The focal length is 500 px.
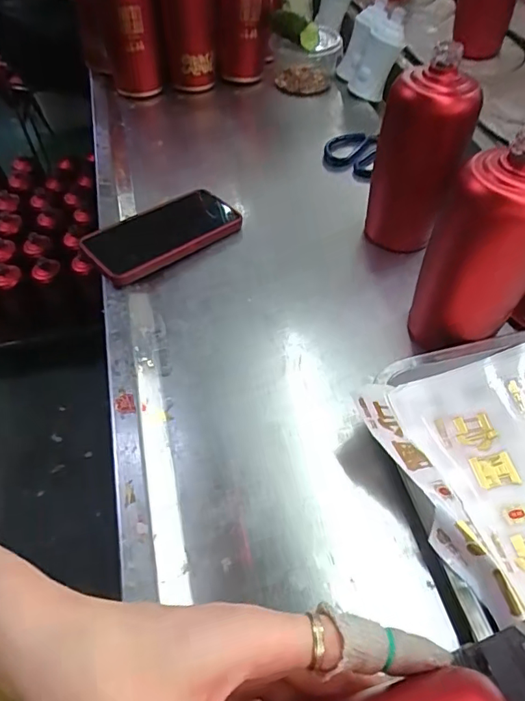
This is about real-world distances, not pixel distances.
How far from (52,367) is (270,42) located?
90.2cm

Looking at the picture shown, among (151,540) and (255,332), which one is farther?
(255,332)

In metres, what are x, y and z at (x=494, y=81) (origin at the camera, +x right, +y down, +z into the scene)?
(0.369, -0.426, 0.791)

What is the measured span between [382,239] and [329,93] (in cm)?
42.7

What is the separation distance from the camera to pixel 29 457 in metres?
1.200

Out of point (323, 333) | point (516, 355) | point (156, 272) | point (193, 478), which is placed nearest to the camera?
point (193, 478)

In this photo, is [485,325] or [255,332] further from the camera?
[255,332]

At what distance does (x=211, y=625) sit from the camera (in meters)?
0.192

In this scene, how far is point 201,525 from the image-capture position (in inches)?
14.12

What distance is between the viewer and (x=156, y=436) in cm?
39.6

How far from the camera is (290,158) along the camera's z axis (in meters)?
0.867

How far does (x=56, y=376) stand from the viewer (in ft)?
4.158

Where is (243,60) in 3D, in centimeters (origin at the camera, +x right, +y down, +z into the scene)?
(-3.1, -48.4, 83.1)

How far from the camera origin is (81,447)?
1.180m

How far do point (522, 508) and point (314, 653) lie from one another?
0.745 ft

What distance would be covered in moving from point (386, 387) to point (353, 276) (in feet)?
0.506

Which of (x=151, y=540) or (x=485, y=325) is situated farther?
(x=485, y=325)

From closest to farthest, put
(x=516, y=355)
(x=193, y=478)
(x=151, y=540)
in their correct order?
1. (x=151, y=540)
2. (x=193, y=478)
3. (x=516, y=355)

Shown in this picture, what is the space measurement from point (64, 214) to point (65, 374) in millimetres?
413

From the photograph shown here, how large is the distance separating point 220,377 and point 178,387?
38mm

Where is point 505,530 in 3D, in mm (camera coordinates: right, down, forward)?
(169, 125, 347)

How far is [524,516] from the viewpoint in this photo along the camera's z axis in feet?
1.157

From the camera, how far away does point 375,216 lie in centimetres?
54.6
